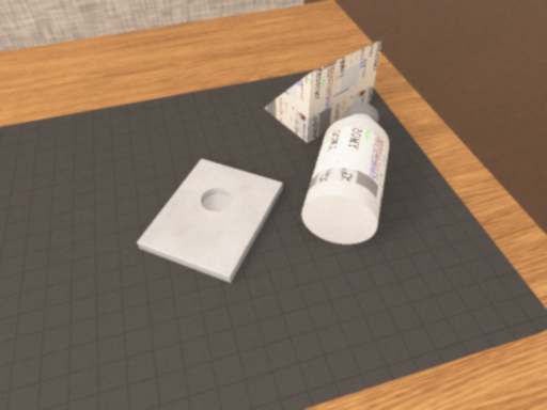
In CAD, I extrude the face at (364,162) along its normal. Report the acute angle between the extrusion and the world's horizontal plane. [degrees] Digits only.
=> 68
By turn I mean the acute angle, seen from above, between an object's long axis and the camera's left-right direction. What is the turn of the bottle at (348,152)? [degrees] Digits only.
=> 74
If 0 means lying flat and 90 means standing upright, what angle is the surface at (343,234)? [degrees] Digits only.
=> 90
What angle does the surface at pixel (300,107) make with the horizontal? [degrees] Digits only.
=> 90
